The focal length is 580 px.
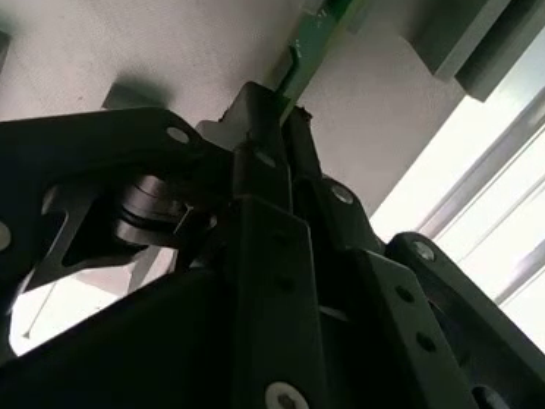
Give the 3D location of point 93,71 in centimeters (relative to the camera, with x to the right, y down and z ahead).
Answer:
(-5.0, -3.7, 15.4)

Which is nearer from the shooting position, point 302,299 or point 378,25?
point 302,299

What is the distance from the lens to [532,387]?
99 millimetres

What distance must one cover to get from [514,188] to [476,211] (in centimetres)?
1.4

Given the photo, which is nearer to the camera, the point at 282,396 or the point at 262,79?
the point at 282,396

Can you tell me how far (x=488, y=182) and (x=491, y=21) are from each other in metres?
0.07

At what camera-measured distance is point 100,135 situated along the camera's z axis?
3.92 inches

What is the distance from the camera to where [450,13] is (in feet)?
0.47

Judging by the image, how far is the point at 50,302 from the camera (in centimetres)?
21.7

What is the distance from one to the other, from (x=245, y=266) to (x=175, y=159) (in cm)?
3.3

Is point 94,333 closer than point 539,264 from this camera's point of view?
Yes

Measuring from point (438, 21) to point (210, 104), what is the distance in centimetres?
6.4

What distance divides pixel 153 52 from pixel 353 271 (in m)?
0.09

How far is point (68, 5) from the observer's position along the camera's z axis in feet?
0.47

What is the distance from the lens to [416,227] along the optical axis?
0.20 metres

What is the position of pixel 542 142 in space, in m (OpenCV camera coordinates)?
(0.083, -0.019, 0.183)

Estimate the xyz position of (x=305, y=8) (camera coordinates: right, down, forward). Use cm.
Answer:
(0.8, -5.0, 14.5)

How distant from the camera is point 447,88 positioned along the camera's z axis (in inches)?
6.39

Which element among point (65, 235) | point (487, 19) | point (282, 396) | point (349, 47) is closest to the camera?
point (282, 396)

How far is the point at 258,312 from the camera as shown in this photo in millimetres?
76

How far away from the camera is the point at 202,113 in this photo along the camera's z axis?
16.3 centimetres

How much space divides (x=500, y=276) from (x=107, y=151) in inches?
6.44

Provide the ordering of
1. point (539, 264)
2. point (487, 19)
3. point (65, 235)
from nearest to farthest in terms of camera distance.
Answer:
point (65, 235)
point (487, 19)
point (539, 264)
